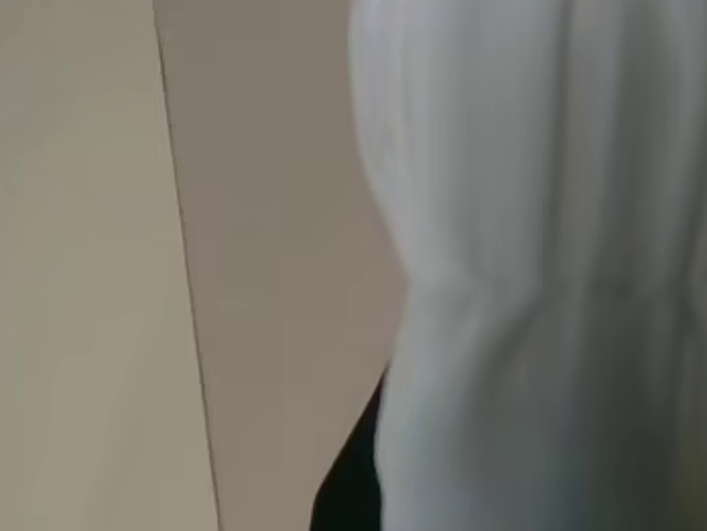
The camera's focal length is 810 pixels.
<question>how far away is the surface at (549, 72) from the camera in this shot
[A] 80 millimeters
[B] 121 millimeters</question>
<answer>[A] 80 millimeters</answer>
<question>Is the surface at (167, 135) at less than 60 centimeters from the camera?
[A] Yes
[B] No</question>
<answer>[A] Yes</answer>
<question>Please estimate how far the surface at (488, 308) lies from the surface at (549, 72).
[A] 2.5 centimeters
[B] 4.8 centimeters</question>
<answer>[A] 2.5 centimeters</answer>
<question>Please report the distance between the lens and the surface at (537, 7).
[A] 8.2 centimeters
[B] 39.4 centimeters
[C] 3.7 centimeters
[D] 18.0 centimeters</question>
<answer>[A] 8.2 centimeters</answer>
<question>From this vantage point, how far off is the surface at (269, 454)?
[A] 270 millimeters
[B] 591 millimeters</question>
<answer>[A] 270 millimeters</answer>
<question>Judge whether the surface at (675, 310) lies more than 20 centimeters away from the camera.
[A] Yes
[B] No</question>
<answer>[B] No</answer>
